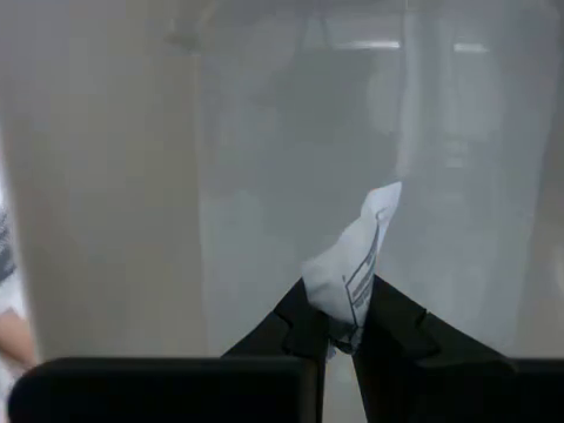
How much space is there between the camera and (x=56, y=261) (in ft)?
0.47

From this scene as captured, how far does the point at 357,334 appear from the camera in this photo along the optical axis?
82 millimetres

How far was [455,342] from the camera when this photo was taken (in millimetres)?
60

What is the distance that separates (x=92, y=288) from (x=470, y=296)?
5.66 inches

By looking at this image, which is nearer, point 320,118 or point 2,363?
point 320,118

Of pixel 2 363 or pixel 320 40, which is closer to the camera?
pixel 320 40

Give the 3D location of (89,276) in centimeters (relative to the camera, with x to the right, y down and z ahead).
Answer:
(-7.2, 2.5, 14.4)

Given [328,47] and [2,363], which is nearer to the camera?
[328,47]

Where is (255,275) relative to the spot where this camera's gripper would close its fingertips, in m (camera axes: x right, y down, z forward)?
(-0.024, 0.005, 0.033)

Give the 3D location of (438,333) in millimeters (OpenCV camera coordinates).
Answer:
(27, 21, 64)

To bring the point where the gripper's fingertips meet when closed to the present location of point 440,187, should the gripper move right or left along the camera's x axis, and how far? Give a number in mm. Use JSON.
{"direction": "right", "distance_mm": 41}

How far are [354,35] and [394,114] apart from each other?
28mm

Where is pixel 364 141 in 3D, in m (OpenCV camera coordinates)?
(0.028, -0.024, 0.128)

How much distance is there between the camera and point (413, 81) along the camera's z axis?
0.12 meters

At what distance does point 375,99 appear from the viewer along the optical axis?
0.12 metres

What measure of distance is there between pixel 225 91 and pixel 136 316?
0.09 metres

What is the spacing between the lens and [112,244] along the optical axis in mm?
140

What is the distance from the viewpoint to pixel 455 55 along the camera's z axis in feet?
0.40

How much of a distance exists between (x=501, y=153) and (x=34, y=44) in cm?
15.8

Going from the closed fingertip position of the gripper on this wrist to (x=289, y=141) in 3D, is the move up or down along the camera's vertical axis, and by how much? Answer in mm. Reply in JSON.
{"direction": "up", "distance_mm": 42}

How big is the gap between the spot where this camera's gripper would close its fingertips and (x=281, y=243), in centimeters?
3.3

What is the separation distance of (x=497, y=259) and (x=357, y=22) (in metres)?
0.10

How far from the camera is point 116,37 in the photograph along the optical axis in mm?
122

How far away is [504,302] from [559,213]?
3.8cm

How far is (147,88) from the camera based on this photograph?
0.410ft
